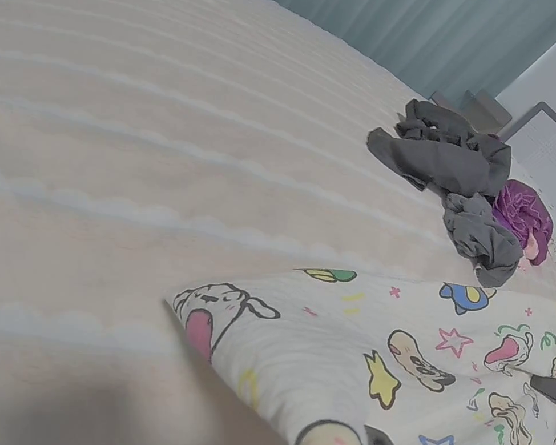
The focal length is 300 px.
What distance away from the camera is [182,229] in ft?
0.623

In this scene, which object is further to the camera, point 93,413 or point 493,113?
point 493,113

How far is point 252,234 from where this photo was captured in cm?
21.2

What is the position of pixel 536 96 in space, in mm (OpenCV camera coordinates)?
(1445, -834, 1292)

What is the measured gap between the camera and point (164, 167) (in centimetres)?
21.8

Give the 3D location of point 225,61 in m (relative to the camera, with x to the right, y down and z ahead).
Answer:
(-0.078, -0.218, 0.395)

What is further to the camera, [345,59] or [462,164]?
[345,59]

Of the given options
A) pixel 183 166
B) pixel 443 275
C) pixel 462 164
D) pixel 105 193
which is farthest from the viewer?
pixel 462 164

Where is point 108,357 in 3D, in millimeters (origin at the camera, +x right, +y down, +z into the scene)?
(-79, 56, 120)

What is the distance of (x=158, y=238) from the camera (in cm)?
17.8

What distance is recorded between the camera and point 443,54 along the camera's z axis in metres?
1.399

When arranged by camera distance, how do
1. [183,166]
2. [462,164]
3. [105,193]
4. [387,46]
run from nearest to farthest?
[105,193] < [183,166] < [462,164] < [387,46]

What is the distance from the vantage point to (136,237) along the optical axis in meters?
0.171

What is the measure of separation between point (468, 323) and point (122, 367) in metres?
0.197

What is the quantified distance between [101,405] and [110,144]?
172mm

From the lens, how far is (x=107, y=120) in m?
0.225

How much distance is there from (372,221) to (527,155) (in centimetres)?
162.0

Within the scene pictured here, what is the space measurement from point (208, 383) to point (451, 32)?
1843 mm

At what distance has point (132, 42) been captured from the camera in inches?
12.83

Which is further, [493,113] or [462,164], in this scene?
[493,113]

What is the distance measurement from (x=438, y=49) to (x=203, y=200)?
1743mm

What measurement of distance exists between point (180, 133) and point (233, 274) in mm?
138

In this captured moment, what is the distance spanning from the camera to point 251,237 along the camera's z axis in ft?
0.688
